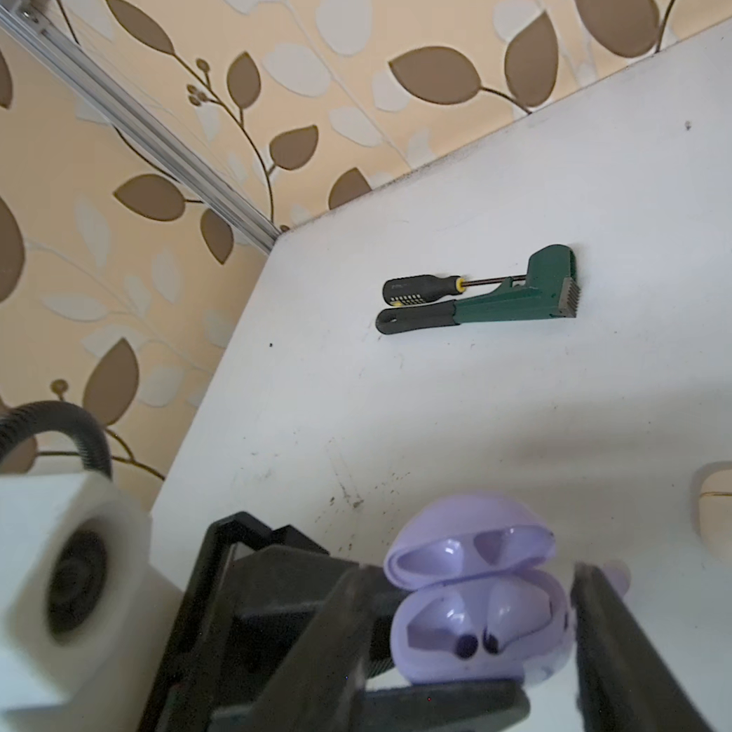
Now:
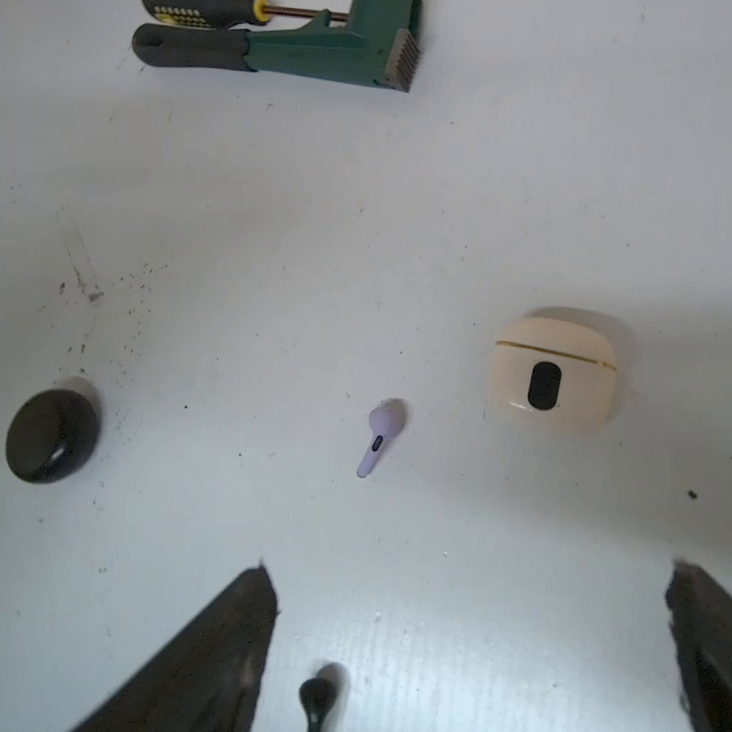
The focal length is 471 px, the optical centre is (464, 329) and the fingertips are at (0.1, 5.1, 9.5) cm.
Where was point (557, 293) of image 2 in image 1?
out of view
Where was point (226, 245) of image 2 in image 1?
[453, 450]
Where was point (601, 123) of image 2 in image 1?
out of view
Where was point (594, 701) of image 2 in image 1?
out of view
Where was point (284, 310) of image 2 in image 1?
[506, 495]
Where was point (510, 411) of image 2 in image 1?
[730, 555]
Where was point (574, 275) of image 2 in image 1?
out of view
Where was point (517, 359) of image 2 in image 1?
[724, 506]
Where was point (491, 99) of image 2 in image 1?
[644, 309]
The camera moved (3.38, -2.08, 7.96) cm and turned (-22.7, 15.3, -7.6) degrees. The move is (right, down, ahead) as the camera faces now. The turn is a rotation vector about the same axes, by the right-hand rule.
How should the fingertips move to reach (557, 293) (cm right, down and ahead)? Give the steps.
Match in image 1: out of view, so can't triangulate
Depth ~ 22.8 cm
Right of the camera = (x - centre x) * depth / focal length = (557 - 464) * 22.8 / 471 = 4.5 cm
Down from the camera = (y - centre y) * depth / focal length = (293 - 329) * 22.8 / 471 = -1.7 cm
From the fingertips = (right, down, depth) - fingertips = (4.5, -1.7, 22.8) - (0.1, 5.1, 9.5) = (4.4, -6.8, 13.3) cm
Between the fingers? no
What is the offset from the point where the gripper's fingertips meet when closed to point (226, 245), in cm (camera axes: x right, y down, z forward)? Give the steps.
Match in image 1: (453, 450)
Lens distortion: small
With the camera's turn undone = (453, 450) rotated by (22.7, -15.3, 7.6) degrees = (320, 250)
Shift in x = 320 - 226 = 94 px
Pixels from centre = 320 - 464 = -144 px
Depth = (focal length * move right - pixels from centre * move ahead) / shift = (471 * 3.38 - (-144) * 7.96) / 94 = (1591.98 - (-1146.24)) / 94 = 2738.22 / 94 = 29.1 cm
Right of the camera ~ -14.7 cm
Down from the camera ~ -4.8 cm
From the fingertips = (right, down, depth) - fingertips = (-14.7, -4.8, 29.1) - (0.1, 5.1, 9.5) = (-14.8, -9.9, 19.6) cm
Between the fingers? no
